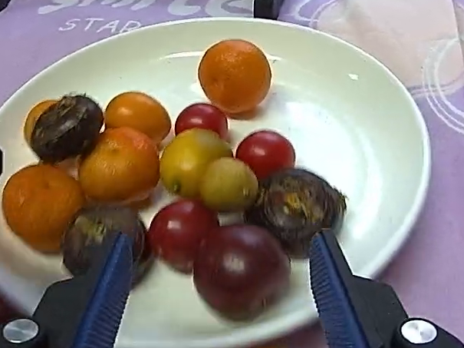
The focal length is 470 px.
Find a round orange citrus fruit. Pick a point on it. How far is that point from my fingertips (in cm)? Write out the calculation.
Where the fingertips would meet: at (226, 252), depth ≈ 12.9 cm
Round orange citrus fruit: at (234, 71), depth ≈ 28.1 cm
Forward = object depth − fingertip depth = 28.1 − 12.9 = 15.2 cm
Right of the fingertips ≈ 0.6 cm
Down from the fingertips ≈ -6.6 cm
Straight-line distance = √(forward² + right² + down²) = √(15.2² + 0.6² + (-6.6)²) = 16.6 cm
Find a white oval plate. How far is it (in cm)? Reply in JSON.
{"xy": [353, 123], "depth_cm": 27.6}
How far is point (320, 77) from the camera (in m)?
0.307
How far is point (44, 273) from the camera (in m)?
0.212
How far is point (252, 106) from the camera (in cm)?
29.2
